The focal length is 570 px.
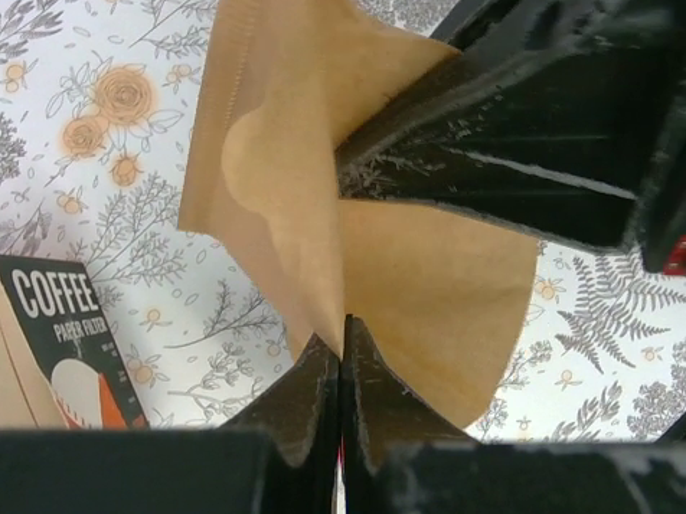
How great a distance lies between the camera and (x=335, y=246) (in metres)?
0.125

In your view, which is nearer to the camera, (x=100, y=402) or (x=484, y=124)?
(x=484, y=124)

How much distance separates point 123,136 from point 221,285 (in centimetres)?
13.1

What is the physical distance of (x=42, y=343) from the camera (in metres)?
0.293

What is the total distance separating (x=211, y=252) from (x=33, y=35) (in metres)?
0.205

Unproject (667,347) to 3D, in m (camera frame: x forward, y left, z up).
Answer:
(0.451, -0.263, -0.074)

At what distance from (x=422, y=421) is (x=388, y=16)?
421mm

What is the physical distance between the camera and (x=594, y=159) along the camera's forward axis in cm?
12.6

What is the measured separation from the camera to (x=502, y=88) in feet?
0.375

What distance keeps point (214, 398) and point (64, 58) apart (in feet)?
0.890

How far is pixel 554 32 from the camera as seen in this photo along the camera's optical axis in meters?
0.096

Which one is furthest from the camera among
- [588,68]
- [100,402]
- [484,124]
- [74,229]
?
[74,229]

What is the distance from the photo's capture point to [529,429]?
0.433m

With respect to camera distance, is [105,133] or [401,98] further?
[105,133]

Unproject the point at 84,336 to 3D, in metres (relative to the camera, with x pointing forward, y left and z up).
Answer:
(0.354, 0.162, -0.050)

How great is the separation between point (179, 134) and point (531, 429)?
1.143 ft

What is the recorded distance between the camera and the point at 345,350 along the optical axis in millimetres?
120

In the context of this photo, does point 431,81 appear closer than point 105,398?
Yes

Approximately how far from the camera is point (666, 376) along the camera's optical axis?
0.449 m

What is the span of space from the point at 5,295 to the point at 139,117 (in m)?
0.188

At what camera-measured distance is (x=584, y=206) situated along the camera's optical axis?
0.141 meters

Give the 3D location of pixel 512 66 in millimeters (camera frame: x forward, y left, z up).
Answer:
(106, -32, 36)

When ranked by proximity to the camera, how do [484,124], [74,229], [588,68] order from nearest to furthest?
[588,68] < [484,124] < [74,229]
